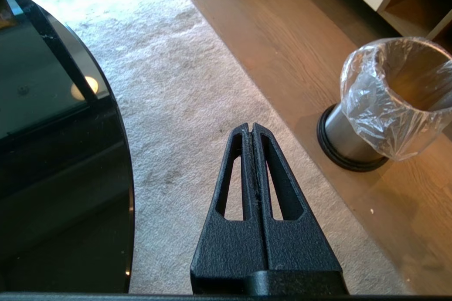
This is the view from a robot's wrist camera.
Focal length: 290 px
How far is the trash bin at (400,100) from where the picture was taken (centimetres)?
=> Its depth is about 54.7 cm.
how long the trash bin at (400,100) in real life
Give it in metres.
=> Best guess, 0.358 m.
